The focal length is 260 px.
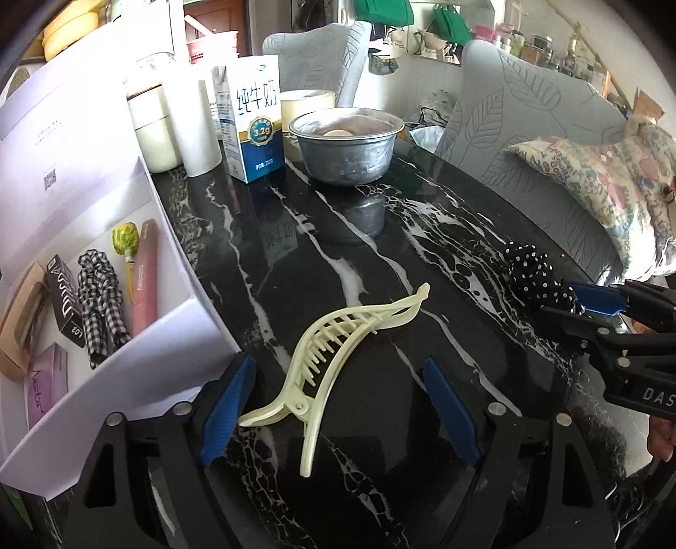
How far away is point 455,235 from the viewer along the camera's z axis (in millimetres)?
182

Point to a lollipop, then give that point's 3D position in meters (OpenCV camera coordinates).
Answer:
(125,239), at (-0.163, -0.036, 0.149)

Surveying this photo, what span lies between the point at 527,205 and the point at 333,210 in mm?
330

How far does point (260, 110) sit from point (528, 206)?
0.391m

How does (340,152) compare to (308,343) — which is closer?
(308,343)

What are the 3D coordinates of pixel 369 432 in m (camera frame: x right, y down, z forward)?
(0.015, 0.066, 0.102)

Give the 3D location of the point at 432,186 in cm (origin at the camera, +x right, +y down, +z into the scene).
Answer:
(9.3, -9.7, 22.6)

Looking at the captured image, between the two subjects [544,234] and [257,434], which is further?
[544,234]

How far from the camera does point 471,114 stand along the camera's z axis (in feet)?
1.102

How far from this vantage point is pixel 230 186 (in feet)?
0.735

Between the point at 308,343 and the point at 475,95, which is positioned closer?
the point at 308,343

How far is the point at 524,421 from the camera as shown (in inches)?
2.51

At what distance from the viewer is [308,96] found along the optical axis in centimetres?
33.1

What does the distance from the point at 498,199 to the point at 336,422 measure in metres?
0.256

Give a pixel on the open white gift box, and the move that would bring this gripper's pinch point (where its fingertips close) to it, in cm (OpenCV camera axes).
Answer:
(140, 359), offset (-6.8, -0.9, -6.3)

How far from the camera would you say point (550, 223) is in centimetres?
28.8

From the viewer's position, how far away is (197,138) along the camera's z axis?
0.708 ft

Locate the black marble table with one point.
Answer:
[380,237]

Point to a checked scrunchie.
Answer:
(102, 304)

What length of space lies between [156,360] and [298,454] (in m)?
0.071

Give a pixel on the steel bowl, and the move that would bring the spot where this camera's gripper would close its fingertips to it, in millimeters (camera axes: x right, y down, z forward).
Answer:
(347, 146), offset (8, -137, 40)

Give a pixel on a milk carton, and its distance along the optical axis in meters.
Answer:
(254, 127), 0.188 meters

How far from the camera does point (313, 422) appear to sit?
9.7 centimetres
